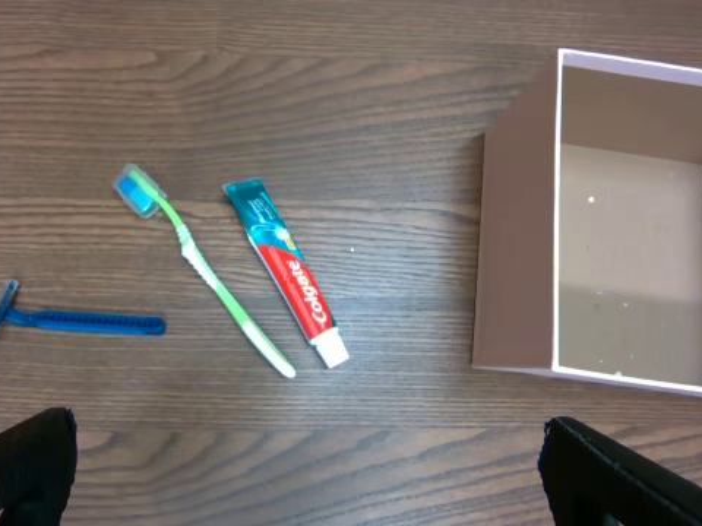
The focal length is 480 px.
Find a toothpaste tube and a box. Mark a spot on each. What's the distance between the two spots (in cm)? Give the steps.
Toothpaste tube: pixel (266, 228), depth ≈ 32.7 cm
Box: pixel (626, 287), depth ≈ 35.0 cm
Offset across the image ≈ 26.8 cm
Depth offset = 35.0 - 32.7 = 2.3 cm
Distance = √(offset across the image² + depth offset²) = √(26.8² + 2.3²) = 26.9 cm
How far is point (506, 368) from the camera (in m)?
0.291
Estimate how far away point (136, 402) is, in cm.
31.4
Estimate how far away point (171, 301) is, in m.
0.328
